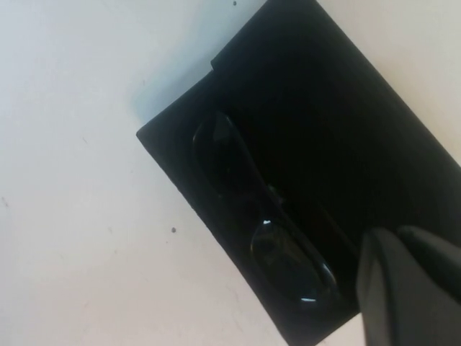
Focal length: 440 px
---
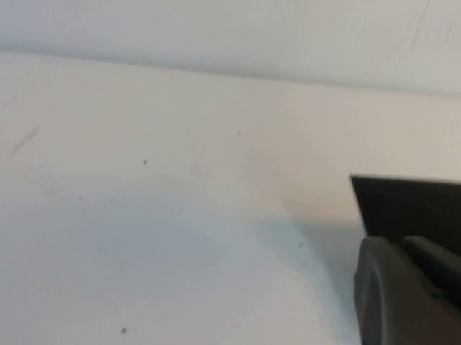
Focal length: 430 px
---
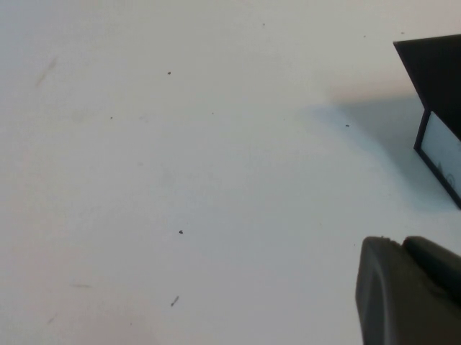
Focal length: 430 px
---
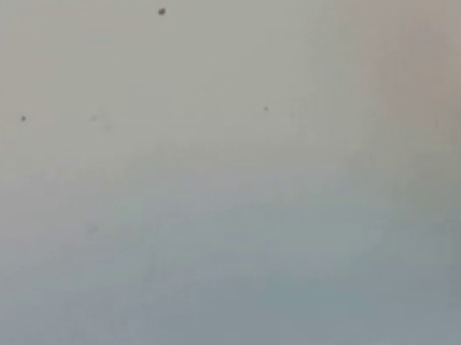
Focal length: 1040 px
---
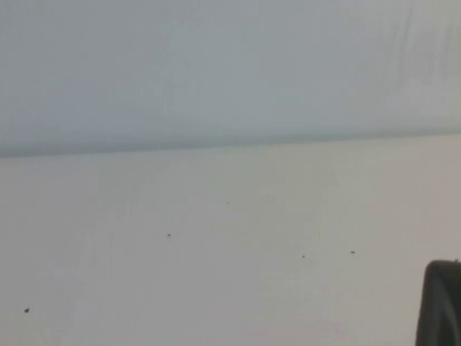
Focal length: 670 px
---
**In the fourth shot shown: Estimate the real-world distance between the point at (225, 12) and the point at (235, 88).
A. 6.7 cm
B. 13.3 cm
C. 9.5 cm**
A

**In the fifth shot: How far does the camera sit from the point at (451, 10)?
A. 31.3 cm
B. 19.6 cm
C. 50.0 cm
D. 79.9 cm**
D

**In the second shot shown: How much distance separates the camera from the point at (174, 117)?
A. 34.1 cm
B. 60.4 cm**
B

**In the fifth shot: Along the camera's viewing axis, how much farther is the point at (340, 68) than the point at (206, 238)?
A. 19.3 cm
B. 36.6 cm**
A

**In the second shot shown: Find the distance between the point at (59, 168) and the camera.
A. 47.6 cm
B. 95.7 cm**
A

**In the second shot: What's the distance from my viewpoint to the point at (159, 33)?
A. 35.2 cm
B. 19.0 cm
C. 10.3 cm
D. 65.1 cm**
D

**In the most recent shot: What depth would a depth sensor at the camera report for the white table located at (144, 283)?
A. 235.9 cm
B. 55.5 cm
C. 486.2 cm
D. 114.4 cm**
B

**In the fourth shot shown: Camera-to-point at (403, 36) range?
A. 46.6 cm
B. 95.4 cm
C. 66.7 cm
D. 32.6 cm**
A

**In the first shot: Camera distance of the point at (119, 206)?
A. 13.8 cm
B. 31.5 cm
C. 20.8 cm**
B

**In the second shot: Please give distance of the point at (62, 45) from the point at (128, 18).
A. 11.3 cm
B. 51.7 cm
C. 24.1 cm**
A

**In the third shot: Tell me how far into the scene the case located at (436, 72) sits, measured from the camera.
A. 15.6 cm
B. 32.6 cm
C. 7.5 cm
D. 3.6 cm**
B

